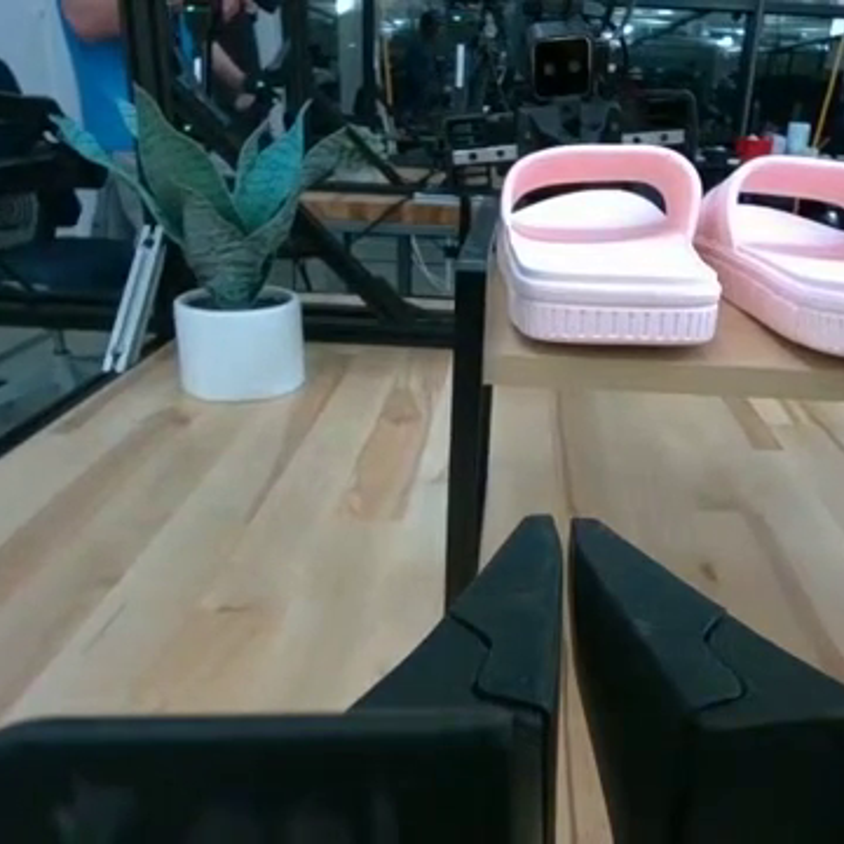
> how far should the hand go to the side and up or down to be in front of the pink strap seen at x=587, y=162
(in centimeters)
right by 2.7 / up by 4.2
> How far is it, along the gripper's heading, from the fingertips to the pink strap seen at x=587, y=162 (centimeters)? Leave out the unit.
29.1
